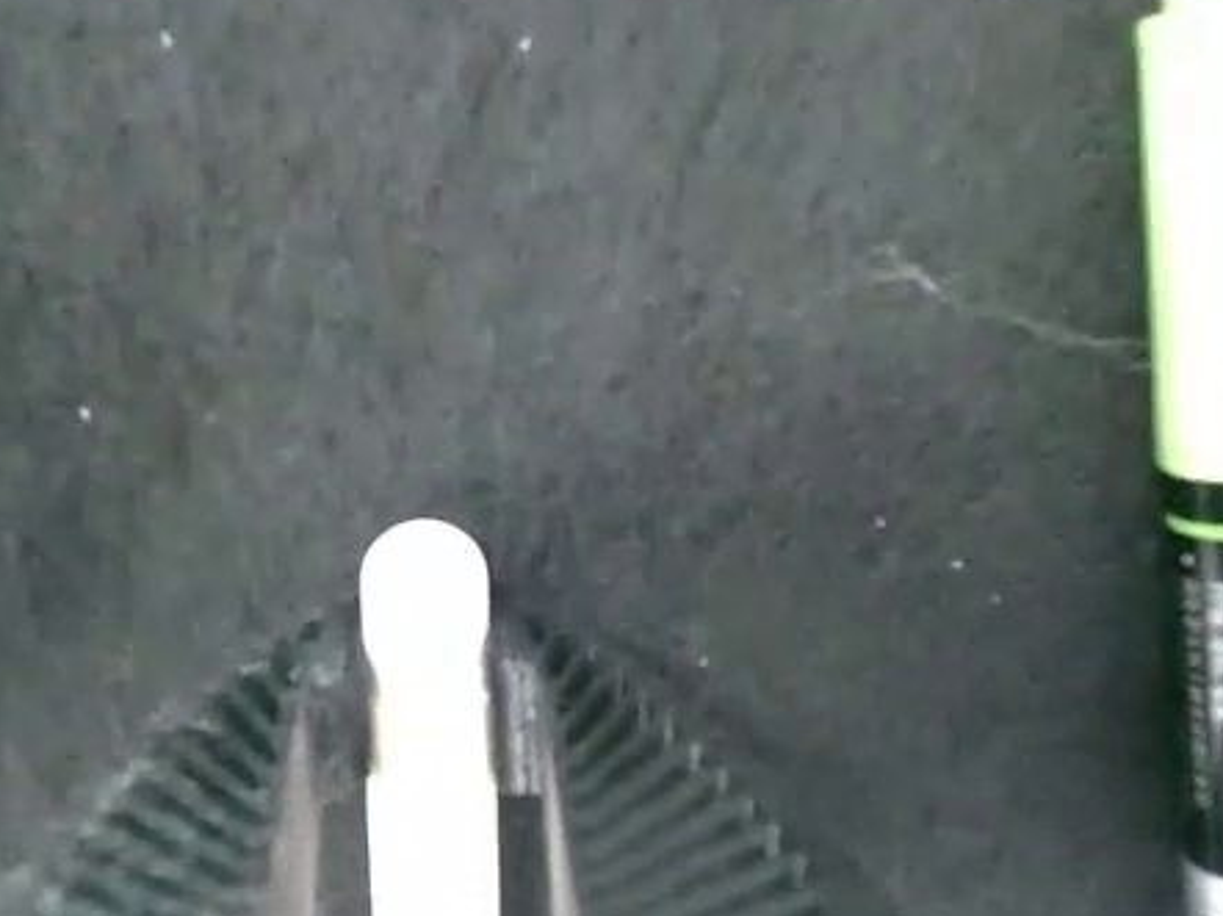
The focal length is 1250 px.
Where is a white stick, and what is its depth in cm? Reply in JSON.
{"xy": [424, 574], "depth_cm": 11.8}
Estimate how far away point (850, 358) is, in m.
0.115
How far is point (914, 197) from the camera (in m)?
0.111
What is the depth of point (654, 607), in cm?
12.1
